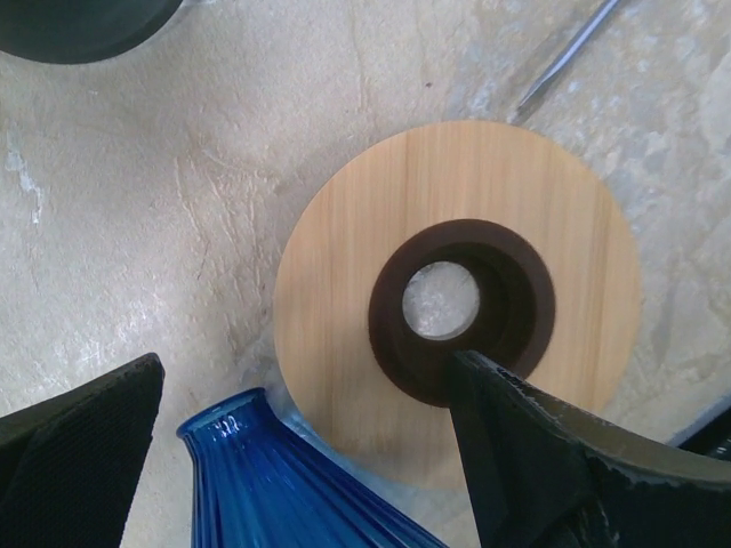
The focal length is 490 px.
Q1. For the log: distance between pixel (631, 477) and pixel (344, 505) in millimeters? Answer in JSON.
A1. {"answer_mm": 122}

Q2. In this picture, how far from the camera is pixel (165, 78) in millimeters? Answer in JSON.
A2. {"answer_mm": 157}

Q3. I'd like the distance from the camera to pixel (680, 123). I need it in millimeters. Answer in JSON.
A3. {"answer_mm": 185}

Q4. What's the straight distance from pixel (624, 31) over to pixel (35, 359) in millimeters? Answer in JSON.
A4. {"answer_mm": 236}

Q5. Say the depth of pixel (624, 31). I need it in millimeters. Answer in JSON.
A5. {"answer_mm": 177}

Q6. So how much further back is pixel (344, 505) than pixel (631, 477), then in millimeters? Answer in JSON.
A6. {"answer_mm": 102}

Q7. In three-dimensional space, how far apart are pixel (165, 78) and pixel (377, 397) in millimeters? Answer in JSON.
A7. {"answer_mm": 125}

